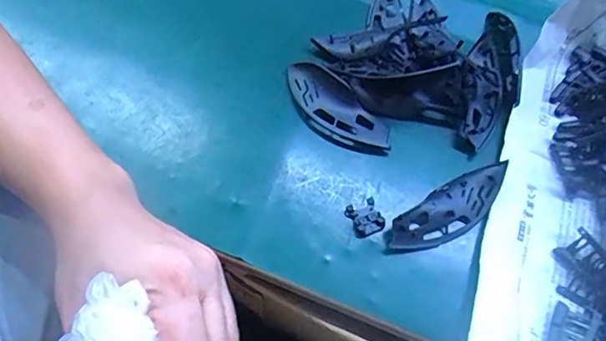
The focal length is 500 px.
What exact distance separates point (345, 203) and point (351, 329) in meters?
0.09

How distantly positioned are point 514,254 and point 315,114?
0.575 feet

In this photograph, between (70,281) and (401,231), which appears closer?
(70,281)

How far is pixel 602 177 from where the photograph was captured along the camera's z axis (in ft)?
1.21

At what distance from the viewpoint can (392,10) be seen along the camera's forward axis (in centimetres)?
44.8

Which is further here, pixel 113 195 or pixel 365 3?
pixel 365 3

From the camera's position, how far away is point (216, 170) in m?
0.37

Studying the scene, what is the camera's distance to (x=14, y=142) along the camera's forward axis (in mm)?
305

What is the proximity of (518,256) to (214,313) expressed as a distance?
215 mm

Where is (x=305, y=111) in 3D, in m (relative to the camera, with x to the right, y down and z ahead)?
(0.002, -0.046, 0.392)

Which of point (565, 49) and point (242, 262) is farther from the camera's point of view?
point (565, 49)

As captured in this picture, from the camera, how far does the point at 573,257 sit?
353 millimetres

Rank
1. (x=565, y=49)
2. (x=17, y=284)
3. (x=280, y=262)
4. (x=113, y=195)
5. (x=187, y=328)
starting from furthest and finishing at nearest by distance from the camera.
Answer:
1. (x=565, y=49)
2. (x=17, y=284)
3. (x=280, y=262)
4. (x=113, y=195)
5. (x=187, y=328)

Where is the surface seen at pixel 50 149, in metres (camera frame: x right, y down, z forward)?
(-0.154, -0.013, 0.305)

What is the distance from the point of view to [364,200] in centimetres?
36.3

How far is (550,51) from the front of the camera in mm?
454

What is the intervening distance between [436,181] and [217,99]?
0.19 m

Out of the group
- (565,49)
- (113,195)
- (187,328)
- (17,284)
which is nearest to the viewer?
(187,328)

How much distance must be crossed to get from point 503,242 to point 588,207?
73 mm

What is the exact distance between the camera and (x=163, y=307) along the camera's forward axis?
0.26 m

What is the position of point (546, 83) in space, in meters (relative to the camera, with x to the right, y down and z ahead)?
(0.207, -0.074, 0.427)

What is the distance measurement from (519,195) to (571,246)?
0.05 m

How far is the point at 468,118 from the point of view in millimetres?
395
